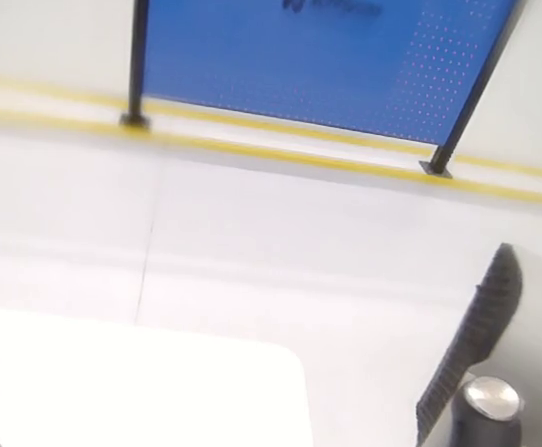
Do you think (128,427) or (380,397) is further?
(380,397)

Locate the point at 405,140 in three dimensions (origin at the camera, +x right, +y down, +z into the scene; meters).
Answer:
(0.623, -0.382, 2.316)

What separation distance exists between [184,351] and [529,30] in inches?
85.25

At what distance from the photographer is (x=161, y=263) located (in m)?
1.438

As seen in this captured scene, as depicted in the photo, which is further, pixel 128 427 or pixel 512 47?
pixel 512 47

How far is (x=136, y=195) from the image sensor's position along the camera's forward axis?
167.0cm

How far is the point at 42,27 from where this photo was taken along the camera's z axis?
188.2cm

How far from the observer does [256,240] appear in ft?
5.301

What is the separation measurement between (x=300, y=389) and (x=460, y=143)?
216.0cm

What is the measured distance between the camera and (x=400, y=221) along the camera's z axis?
188.8 centimetres

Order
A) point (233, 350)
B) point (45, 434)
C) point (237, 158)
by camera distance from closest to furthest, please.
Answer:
1. point (45, 434)
2. point (233, 350)
3. point (237, 158)

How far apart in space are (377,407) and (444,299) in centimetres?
53.1

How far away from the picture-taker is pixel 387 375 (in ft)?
4.230

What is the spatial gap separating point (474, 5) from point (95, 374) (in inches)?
82.02

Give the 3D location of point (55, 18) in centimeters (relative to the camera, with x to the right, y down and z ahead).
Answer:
(-84.0, -80.3, 186.9)

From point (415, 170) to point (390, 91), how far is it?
36.3 cm

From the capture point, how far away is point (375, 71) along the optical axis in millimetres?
2108

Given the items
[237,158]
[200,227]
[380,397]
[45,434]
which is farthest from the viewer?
[237,158]

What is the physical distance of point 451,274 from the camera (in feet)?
5.566

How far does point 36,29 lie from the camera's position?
1884 mm

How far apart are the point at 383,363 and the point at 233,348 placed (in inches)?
37.58

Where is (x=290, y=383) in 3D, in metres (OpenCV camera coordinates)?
(0.019, 0.153, 0.452)

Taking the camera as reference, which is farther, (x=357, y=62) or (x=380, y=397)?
(x=357, y=62)
